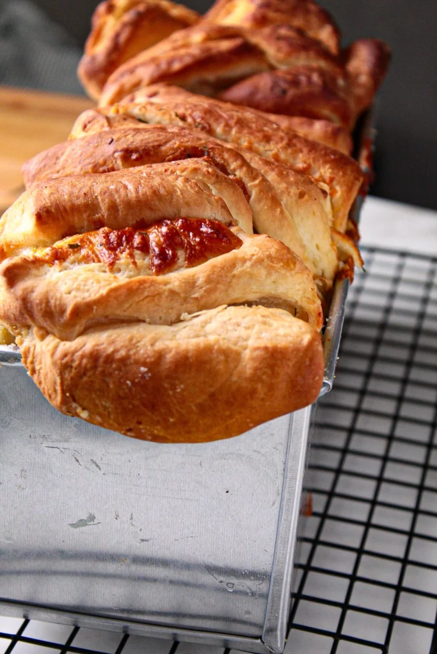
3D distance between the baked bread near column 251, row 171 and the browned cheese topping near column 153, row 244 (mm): 71
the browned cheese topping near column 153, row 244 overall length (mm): 66
